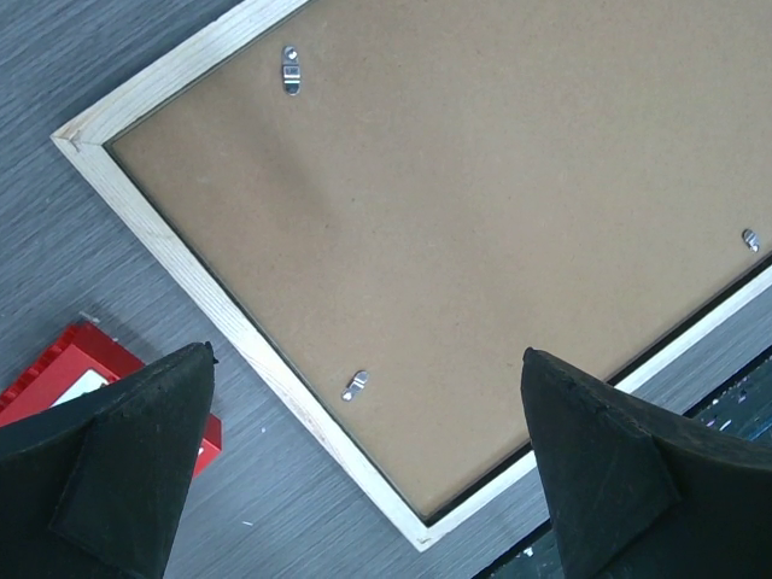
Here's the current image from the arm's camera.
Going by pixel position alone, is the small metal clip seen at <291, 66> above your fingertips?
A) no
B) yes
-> B)
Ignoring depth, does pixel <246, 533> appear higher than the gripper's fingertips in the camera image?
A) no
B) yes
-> A)
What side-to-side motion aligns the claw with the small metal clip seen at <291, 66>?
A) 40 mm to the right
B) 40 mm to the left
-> B)
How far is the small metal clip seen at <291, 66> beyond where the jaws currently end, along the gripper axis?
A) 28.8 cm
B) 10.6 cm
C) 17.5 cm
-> C)
